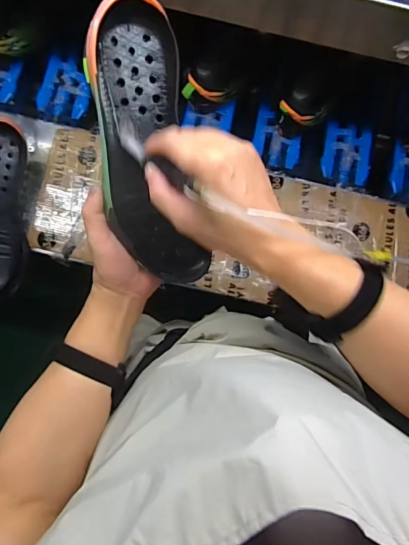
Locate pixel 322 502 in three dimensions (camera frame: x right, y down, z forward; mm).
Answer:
(53, 102, 194)

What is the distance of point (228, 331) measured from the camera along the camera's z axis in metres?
0.44

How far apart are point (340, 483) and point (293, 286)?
158mm

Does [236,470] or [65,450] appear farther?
[65,450]

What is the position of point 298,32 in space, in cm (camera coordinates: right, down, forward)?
(19.0, -48.7, 82.1)

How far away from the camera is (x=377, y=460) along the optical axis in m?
0.24

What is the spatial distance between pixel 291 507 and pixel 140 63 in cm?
39.1

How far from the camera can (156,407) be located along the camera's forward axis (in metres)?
0.37

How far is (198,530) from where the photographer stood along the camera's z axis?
8.32 inches

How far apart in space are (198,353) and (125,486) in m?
0.15

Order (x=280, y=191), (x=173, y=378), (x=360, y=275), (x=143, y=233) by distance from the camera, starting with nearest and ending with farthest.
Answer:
1. (x=360, y=275)
2. (x=173, y=378)
3. (x=143, y=233)
4. (x=280, y=191)

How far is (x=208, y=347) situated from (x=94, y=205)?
0.18m

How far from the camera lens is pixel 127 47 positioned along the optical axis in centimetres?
39.6

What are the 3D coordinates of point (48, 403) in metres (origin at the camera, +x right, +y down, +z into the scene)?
(-0.154, 0.128, 0.422)

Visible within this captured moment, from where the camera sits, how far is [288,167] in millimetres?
824

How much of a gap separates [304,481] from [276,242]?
6.89 inches

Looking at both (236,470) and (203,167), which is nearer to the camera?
(236,470)

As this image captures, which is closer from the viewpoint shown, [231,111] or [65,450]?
[65,450]

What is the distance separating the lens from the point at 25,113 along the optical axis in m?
0.81

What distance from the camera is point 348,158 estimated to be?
83.8 centimetres

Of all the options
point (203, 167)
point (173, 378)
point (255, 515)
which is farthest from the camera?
point (173, 378)

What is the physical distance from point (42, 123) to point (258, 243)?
0.62 metres

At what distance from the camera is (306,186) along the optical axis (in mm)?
782
